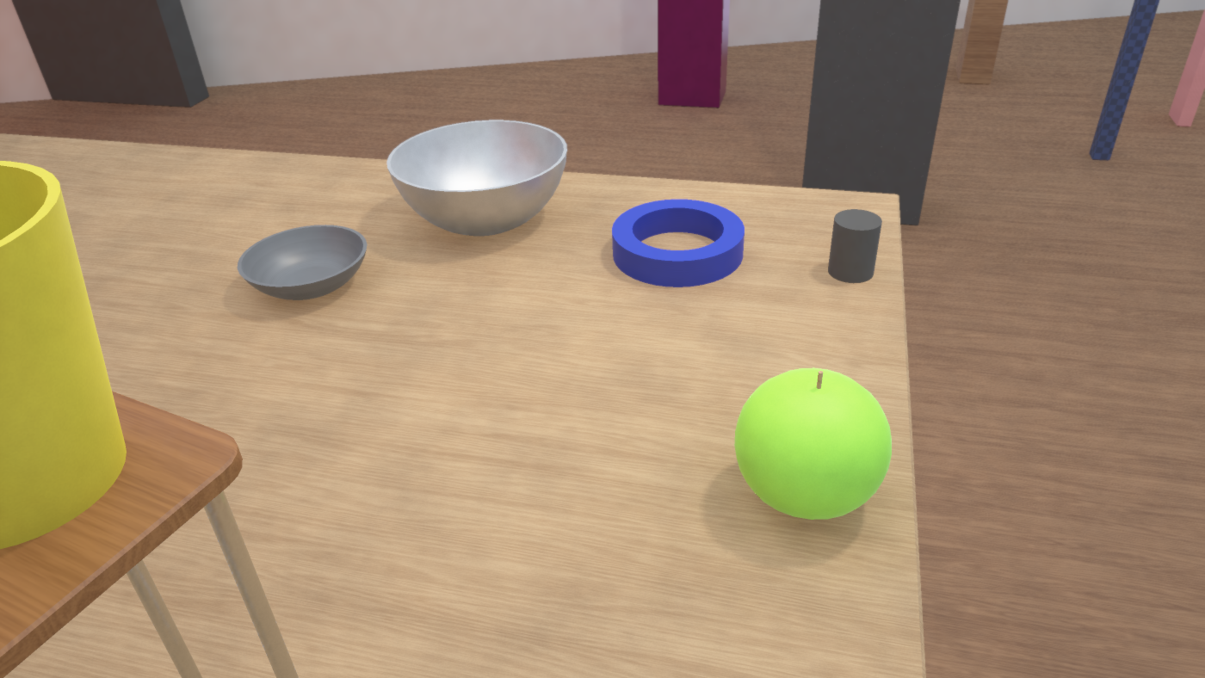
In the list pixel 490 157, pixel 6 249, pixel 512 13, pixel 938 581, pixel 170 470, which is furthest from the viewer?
pixel 512 13

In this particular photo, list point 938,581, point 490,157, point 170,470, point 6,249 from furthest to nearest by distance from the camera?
point 938,581
point 490,157
point 170,470
point 6,249

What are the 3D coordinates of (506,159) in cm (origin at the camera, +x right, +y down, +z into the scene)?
(-9.3, -17.4, 84.0)

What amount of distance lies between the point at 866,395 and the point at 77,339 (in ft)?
1.188

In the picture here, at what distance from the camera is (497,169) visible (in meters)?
0.841

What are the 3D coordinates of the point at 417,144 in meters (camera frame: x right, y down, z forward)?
(-0.172, -0.182, 0.809)

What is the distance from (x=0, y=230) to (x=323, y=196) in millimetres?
618

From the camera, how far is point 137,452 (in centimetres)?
27.9

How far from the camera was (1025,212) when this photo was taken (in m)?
2.297

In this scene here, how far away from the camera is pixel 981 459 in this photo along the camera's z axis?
1.540 m

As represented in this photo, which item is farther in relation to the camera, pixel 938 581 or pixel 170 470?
pixel 938 581

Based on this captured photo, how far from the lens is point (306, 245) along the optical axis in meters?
0.743

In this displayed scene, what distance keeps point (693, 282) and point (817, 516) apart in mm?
273

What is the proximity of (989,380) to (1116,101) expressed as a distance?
124.1cm

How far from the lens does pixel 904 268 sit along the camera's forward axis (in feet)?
6.849

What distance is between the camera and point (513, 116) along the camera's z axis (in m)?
3.032

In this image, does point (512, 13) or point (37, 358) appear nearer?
point (37, 358)

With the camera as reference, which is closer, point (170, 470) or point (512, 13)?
point (170, 470)

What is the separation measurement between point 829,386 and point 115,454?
0.330 m

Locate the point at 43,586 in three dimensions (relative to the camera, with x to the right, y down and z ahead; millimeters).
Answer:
(-151, 67, 235)

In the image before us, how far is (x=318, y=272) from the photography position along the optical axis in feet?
2.388

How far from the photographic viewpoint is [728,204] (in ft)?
2.658

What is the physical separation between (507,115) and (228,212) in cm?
229.8
